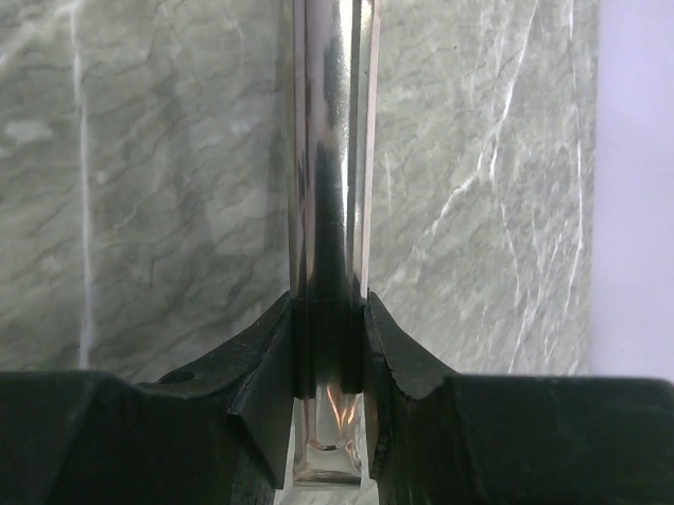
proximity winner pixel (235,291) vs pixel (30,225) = pixel (30,225)
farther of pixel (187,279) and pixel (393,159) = pixel (393,159)
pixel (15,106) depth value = 10.1 centimetres
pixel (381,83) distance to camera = 18.0 centimetres
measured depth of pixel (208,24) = 12.8 centimetres
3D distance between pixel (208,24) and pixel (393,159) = 9.6 centimetres
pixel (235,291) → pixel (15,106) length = 8.0 centimetres
